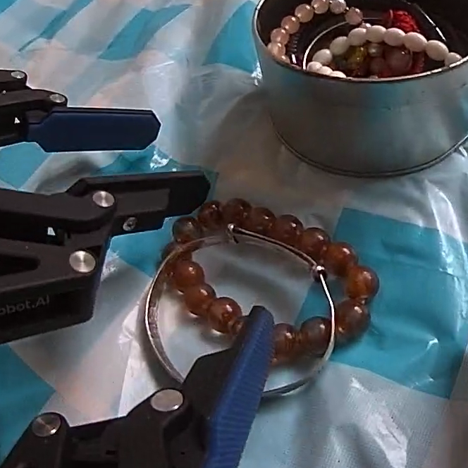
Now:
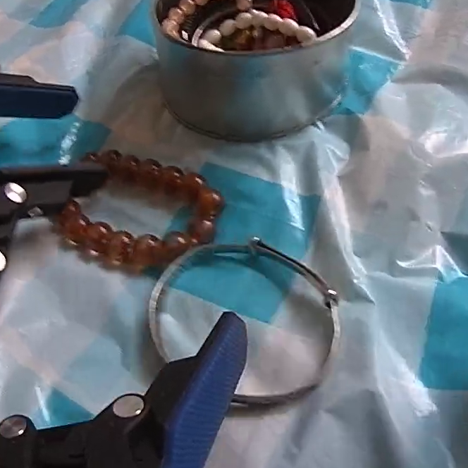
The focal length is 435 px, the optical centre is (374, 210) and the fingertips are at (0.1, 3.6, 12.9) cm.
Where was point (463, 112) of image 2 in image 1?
out of view
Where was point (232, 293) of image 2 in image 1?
[401, 361]
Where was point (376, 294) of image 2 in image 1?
out of view
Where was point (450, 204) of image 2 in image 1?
out of view
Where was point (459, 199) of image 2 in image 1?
out of view
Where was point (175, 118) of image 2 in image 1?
[295, 154]
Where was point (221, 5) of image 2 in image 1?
[327, 20]
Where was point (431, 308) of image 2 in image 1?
out of view
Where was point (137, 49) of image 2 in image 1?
[233, 77]
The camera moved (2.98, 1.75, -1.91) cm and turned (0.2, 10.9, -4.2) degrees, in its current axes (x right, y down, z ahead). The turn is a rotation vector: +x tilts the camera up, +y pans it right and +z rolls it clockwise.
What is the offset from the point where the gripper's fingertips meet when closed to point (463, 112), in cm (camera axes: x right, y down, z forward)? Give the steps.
In image 1: out of view, so can't triangulate
Depth ≈ 20.1 cm
Right of the camera ≈ 4.3 cm
Down from the camera ≈ -4.7 cm
Offset = (right, down, depth) - fingertips = (4.3, -4.7, 20.1) - (0.1, 3.6, 12.9) = (4.2, -8.3, 7.2) cm
Between the fingers? no
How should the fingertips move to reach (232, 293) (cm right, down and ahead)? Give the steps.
In image 1: (401, 361)
Lens distortion: too large to triangulate
Depth ≈ 13.8 cm
Right of the camera ≈ -4.8 cm
Down from the camera ≈ 2.8 cm
Offset = (right, down, depth) - fingertips = (-4.8, 2.8, 13.8) - (0.1, 3.6, 12.9) = (-4.9, -0.8, 0.9) cm
Between the fingers? maybe
